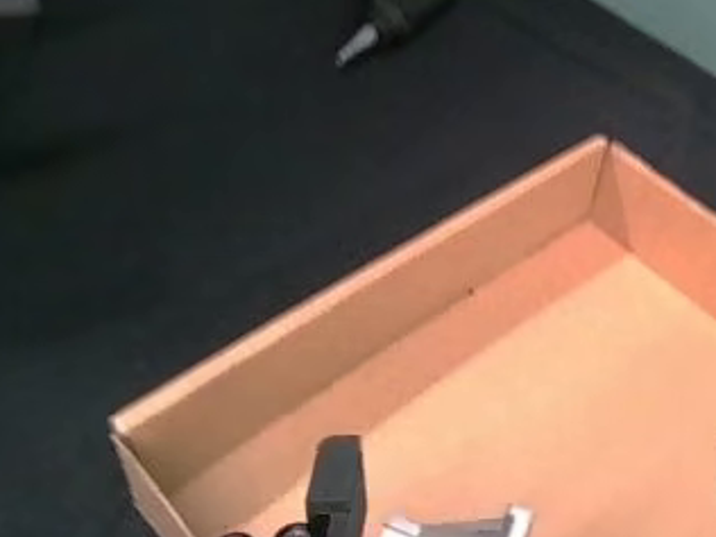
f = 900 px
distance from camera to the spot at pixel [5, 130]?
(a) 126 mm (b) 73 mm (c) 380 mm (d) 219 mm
(c) 380 mm
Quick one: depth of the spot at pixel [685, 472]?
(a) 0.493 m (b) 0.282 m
(b) 0.282 m
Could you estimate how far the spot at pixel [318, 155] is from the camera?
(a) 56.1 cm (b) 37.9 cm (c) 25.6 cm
(b) 37.9 cm
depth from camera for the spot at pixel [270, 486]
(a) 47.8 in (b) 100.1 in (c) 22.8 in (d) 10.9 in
(d) 10.9 in
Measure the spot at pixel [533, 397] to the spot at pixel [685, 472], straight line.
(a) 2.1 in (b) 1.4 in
(a) 2.1 in
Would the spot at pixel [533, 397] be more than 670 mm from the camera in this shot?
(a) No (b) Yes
(a) No
